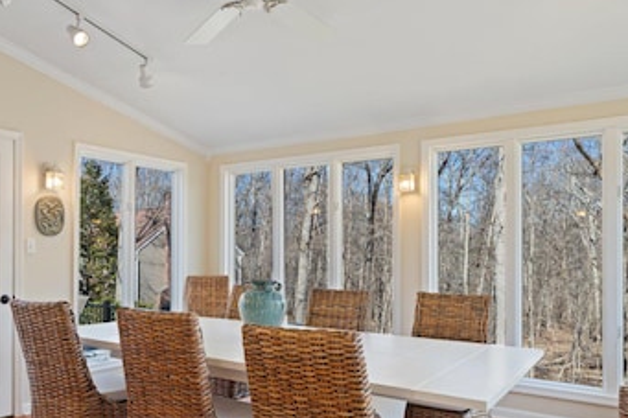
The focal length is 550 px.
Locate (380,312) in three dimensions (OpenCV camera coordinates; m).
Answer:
(0.55, 0.89, 4.69)

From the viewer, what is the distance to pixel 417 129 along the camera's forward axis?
458 cm

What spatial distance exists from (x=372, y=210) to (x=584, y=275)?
167 centimetres

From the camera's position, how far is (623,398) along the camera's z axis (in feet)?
10.5

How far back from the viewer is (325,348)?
161 cm

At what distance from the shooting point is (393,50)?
3.66 metres

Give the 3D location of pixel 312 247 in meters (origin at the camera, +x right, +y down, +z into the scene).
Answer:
(-0.03, 0.37, 5.09)

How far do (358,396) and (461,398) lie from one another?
0.38 meters

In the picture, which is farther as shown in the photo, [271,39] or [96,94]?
[96,94]

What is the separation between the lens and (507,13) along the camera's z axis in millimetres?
3198

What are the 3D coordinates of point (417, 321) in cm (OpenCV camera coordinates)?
(62, 70, 338)

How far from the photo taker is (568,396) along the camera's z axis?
386 cm

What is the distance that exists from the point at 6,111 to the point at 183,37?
4.87 ft

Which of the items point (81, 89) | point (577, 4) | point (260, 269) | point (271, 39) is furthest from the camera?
point (260, 269)

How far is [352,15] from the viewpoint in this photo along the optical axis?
3310 mm

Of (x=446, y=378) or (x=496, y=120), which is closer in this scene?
(x=446, y=378)

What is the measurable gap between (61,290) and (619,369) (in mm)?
4133

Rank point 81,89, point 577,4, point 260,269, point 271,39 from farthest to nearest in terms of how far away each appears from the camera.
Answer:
point 260,269, point 81,89, point 271,39, point 577,4

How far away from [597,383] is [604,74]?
80.7 inches

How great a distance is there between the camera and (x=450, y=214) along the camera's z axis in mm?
4475

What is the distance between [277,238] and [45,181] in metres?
2.13

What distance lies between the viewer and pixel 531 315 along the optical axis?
13.5ft

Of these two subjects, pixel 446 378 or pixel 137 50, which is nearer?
pixel 446 378
